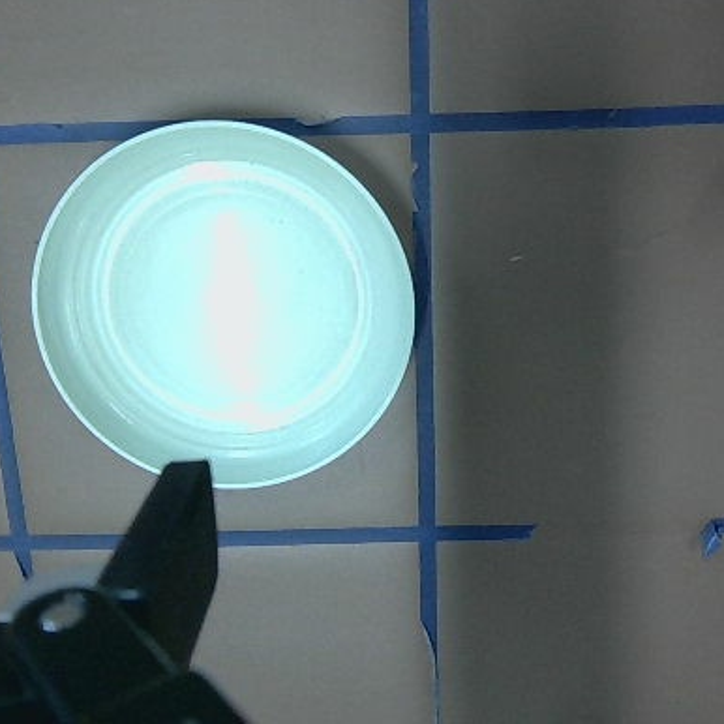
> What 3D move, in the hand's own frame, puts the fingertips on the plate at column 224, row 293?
You'd move 119 millimeters to the left, 37 millimeters down and 305 millimeters forward.
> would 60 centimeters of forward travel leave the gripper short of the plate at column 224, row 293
No.
